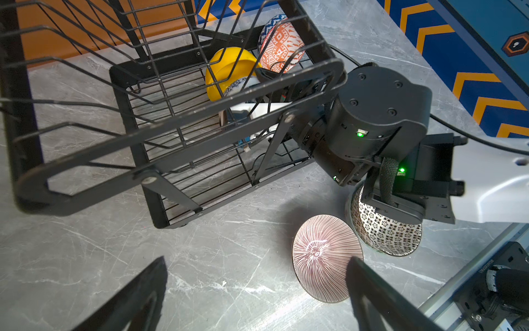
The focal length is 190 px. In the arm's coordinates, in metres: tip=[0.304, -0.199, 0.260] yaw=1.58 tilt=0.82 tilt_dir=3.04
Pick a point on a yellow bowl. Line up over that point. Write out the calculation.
Yellow bowl: at (221, 69)
Going straight down, the gripper lands at: (239, 244)
Error right in the picture ≈ -0.040 m
Error up in the picture ≈ 0.249 m
Picture right, in the arm's axes = (cos(yaw), sin(yaw)) = (cos(1.58), sin(1.58)) = (-0.009, 1.000)
Picture up, in the arm's axes = (-sin(yaw), cos(yaw)) = (-1.000, -0.009)
Move = error right · picture right + error up · picture up = -0.040 · (-0.009, 1.000) + 0.249 · (-1.000, -0.009) = (-0.249, -0.042) m
Goal = tip + move = (0.304, -0.199) + (-0.249, -0.042) = (0.055, -0.241) m
Length of the move = √((-0.249)² + (-0.042)²) = 0.253 m
Already lined up (within 0.02 m)? 0.253 ≥ 0.02, so no
